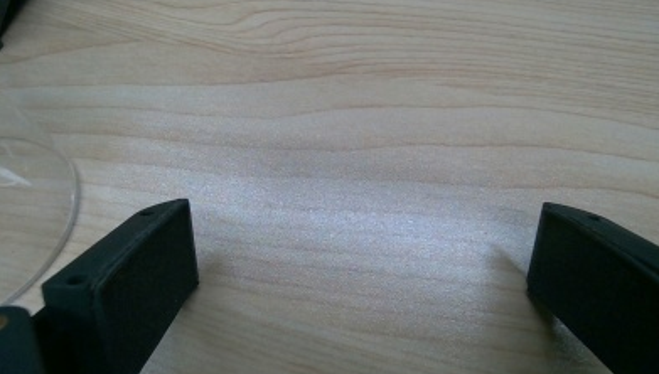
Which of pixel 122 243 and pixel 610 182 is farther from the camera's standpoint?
pixel 610 182

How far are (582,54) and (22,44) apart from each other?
0.211m

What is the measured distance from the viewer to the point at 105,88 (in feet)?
0.421

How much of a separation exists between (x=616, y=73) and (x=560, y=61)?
0.063 feet

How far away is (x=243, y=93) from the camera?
127mm

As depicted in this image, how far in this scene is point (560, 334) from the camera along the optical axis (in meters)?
0.091

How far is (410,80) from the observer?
130mm

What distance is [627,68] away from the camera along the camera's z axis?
5.22 inches

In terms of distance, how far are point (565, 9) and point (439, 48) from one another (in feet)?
0.192

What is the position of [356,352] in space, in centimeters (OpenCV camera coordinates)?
(0.7, 4.1, 8.9)

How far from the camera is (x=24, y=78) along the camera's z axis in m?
0.131

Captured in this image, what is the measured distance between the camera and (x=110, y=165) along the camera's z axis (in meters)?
0.114

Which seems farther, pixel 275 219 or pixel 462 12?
pixel 462 12

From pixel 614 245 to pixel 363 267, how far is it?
0.055 meters

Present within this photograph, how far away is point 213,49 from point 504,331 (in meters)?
0.132

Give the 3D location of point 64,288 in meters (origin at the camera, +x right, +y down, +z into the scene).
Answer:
(-0.039, 0.015, 0.053)

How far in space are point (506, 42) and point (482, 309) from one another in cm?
10.1

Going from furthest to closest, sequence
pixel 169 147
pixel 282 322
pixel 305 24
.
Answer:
pixel 305 24
pixel 169 147
pixel 282 322

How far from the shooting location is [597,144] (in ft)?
0.385

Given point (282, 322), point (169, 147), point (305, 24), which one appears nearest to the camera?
point (282, 322)

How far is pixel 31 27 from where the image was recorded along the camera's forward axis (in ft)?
0.470

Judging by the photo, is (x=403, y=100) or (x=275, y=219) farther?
(x=403, y=100)

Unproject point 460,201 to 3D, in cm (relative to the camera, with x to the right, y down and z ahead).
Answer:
(3.9, 0.4, 10.8)
